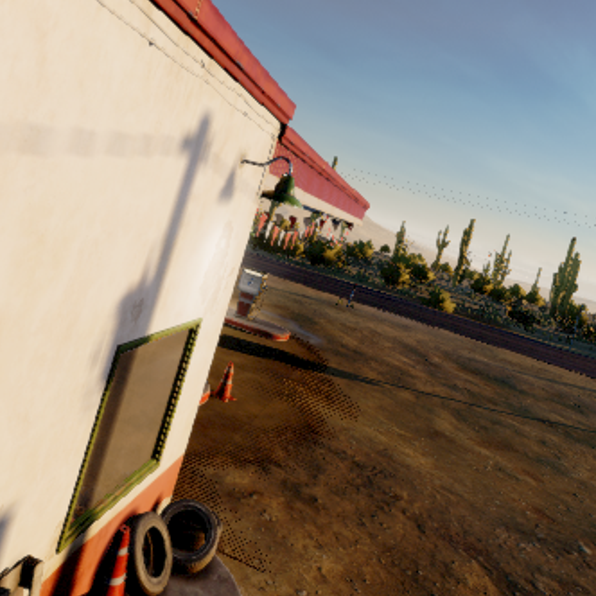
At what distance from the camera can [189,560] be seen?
6.31 metres

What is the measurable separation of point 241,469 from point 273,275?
20179 millimetres

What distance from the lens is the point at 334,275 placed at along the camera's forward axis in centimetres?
3932

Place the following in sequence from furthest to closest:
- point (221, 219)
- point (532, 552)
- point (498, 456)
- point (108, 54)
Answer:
point (498, 456)
point (532, 552)
point (221, 219)
point (108, 54)

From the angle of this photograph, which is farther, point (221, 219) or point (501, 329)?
point (501, 329)

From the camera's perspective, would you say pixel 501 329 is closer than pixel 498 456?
No

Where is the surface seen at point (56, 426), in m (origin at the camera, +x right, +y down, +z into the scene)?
(-1.58, 0.80, 3.84)

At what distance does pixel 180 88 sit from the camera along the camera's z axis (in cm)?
379

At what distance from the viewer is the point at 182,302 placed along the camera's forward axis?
17.4ft

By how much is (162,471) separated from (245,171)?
332 cm

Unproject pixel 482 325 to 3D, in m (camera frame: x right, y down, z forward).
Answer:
(10.33, 1.22, 34.25)

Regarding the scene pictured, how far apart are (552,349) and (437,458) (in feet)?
75.6

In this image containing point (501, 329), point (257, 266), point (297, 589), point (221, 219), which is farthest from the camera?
point (501, 329)

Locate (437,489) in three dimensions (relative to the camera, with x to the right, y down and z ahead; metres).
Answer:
(2.31, 3.10, 10.72)

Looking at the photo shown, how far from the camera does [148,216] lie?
4016mm

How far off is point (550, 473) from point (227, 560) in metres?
9.01

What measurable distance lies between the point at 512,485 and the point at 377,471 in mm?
3147

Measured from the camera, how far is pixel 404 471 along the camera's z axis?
36.1ft

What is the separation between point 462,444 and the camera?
13494mm

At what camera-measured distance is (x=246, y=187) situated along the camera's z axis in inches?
237

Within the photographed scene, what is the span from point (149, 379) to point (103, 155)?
265cm

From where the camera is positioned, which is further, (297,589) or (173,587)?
(297,589)

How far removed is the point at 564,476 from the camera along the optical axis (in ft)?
44.4
